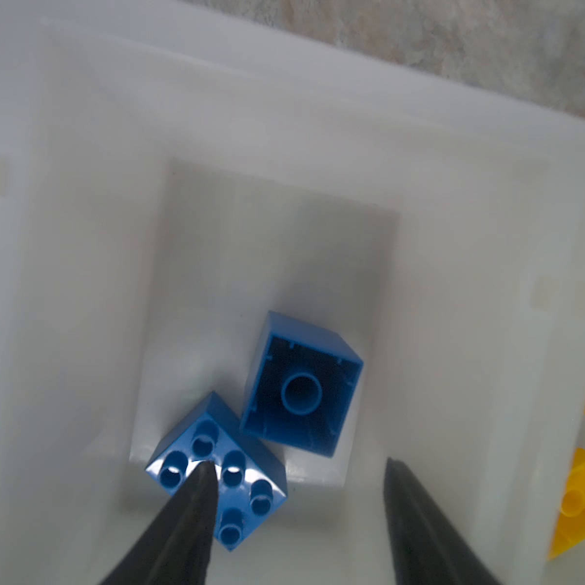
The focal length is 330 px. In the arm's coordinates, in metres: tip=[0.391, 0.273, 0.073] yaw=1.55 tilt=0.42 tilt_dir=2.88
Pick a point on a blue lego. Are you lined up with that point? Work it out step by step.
Blue lego: pixel (307, 366)
Going straight down, the gripper lands at: (305, 454)
Error right in the picture ~ 0.000 m
Error up in the picture ~ 0.027 m
Picture right, in the arm's axes = (cos(yaw), sin(yaw)) = (cos(1.55), sin(1.55)) = (0.021, 1.000)
Picture up, in the arm's axes = (-sin(yaw), cos(yaw)) = (-1.000, 0.021)
Move = error right * picture right + error up * picture up = 0.000 * (0.021, 1.000) + 0.027 * (-1.000, 0.021) = (-0.027, 0.001) m
Target = tip + move = (0.391, 0.273) + (-0.027, 0.001) = (0.364, 0.274) m
Distance to move = sqrt((-0.027)**2 + 0.001**2) = 0.027 m
Lined up (within 0.02 m)? 0.027 >= 0.02, so no
